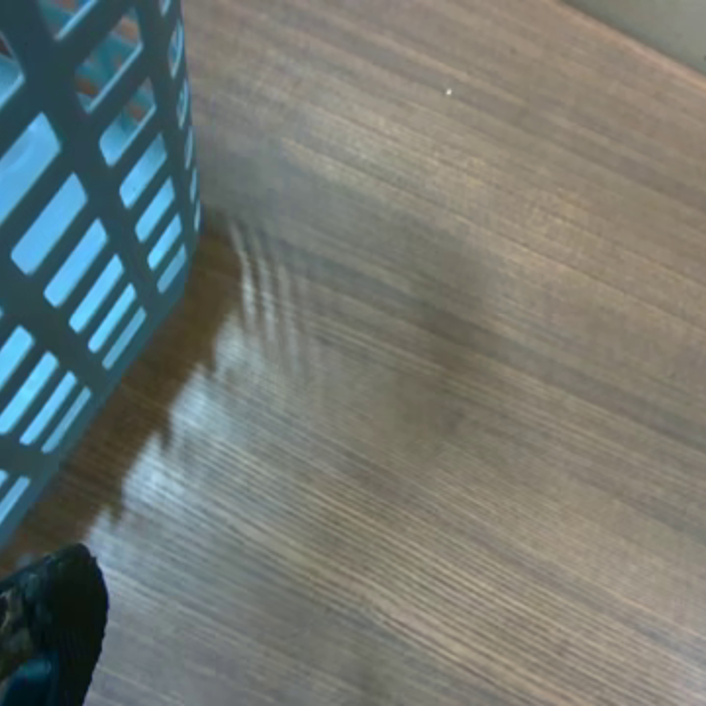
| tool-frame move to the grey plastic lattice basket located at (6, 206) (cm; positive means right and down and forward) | [-9.8, -3.9, +7.3] |
